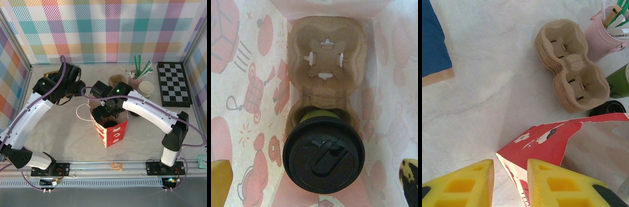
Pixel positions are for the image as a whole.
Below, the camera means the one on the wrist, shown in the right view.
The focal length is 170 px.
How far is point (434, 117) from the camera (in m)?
0.370
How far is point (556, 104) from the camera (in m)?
0.430
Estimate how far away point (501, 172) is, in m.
0.371
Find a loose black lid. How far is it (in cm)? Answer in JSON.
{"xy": [608, 108], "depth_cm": 41.1}
